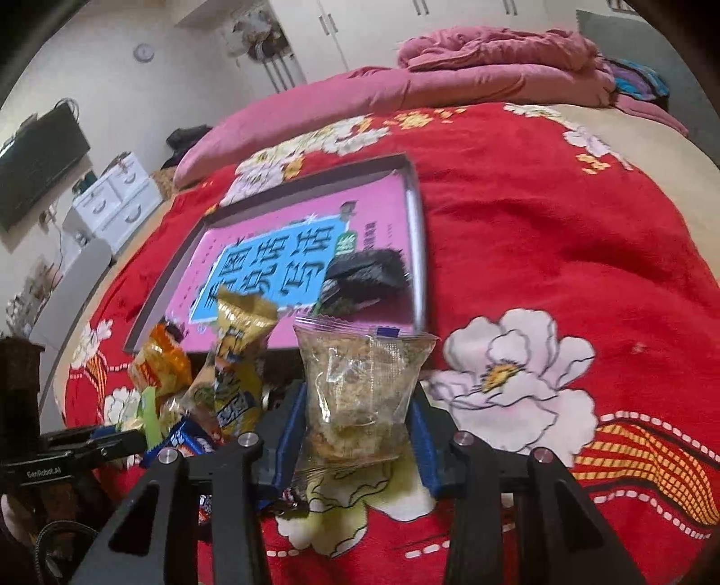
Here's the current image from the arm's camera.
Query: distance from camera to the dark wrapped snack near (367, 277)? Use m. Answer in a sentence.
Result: I'd estimate 0.163 meters.
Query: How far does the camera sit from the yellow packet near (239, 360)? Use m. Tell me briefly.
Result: Close to 0.128 meters.
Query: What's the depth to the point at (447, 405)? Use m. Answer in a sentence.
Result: Its depth is about 0.126 meters.
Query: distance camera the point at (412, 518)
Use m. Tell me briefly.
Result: Approximately 0.098 meters.
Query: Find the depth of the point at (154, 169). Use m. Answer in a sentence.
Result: That's 1.498 meters.
